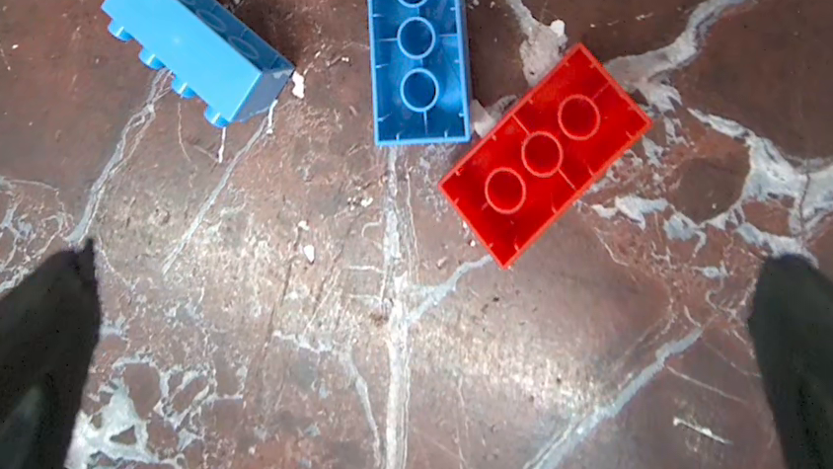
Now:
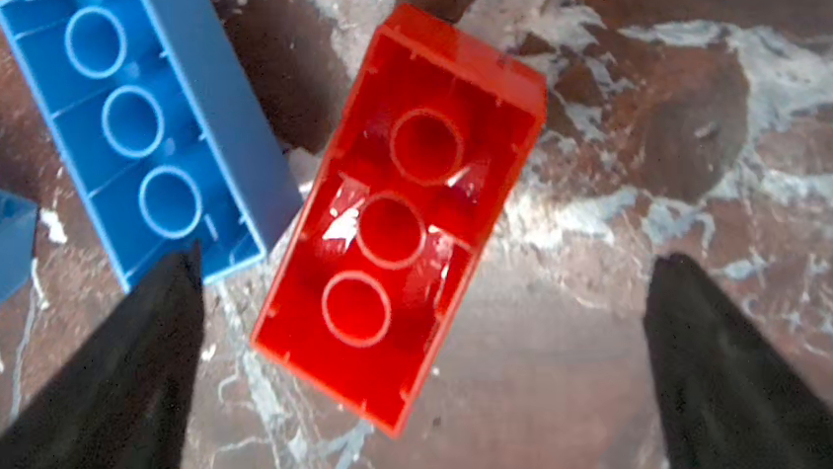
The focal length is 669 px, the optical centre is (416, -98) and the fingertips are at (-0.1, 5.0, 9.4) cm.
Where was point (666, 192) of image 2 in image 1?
[684, 210]
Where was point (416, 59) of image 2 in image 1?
[592, 68]
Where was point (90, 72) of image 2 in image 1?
[403, 1]
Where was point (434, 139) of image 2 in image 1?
[582, 116]
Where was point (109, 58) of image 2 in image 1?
out of view
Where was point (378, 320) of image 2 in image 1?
[515, 202]
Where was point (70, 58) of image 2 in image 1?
out of view
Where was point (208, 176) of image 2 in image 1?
[449, 84]
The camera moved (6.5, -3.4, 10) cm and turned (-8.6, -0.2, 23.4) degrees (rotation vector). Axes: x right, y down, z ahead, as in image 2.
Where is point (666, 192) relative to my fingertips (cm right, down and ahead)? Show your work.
In image 1: (684, 210)
Lens distortion: small
Corrected for the turn = (684, 210) rotated by (8.6, 0.2, -23.4) degrees = (752, -25)
Shift in y = -25 − 192 = -217 px
Pixels from centre = -25 − (-98) = 73 px
Depth = (focal length × move down − pixels from centre × move ahead) ÷ shift = (669 × (-3.4) − 73 × 10) ÷ (-217) = (-2274.6 − 730) ÷ (-217) = -3004.6 ÷ (-217) = 13.8 cm
Right of the camera ≈ 5.2 cm
Down from the camera ≈ 5.6 cm
Offset = (right, down, depth) − fingertips = (5.2, 5.6, 13.8) − (-0.1, 5.0, 9.4) = (5.3, 0.6, 4.4) cm
Between the fingers? no
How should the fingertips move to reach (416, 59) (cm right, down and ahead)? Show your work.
In image 1: (592, 68)
Lens distortion: small
Corrected for the turn = (592, 68) rotated by (8.6, 0.2, -23.4) degrees = (622, -115)
Shift in x = 622 − 416 = 206 px
Pixels from centre = 622 − 416 = 206 px
Depth = (focal length × move right − pixels from centre × move ahead) ÷ shift = (669 × 6.5 − 206 × 10) ÷ 206 = (4348.5 − 2060) ÷ 206 = 2288.5 ÷ 206 = 11.1 cm
Right of the camera ≈ 0.0 cm
Down from the camera ≈ 2.4 cm
Offset = (right, down, depth) − fingertips = (0.0, 2.4, 11.1) − (-0.1, 5.0, 9.4) = (0.1, -2.6, 1.7) cm
Between the fingers? no
